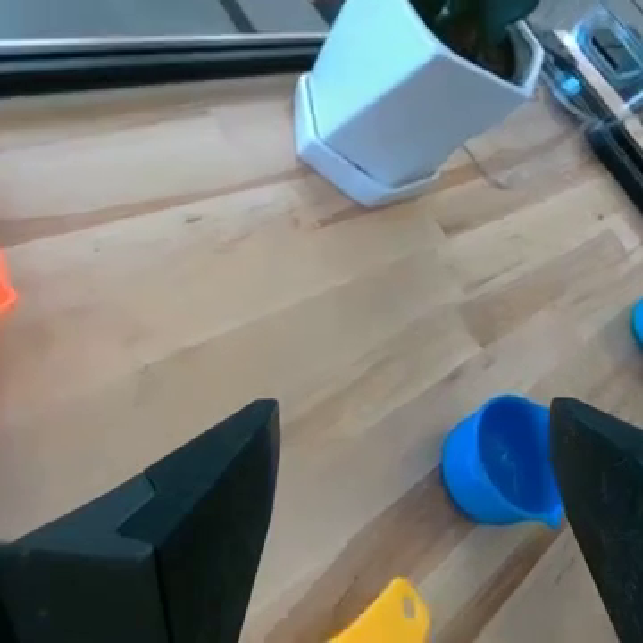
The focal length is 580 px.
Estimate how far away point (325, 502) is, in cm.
31.9
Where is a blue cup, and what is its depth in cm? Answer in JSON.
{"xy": [497, 445], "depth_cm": 39.1}
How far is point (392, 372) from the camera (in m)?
0.384
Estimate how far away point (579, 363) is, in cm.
49.1
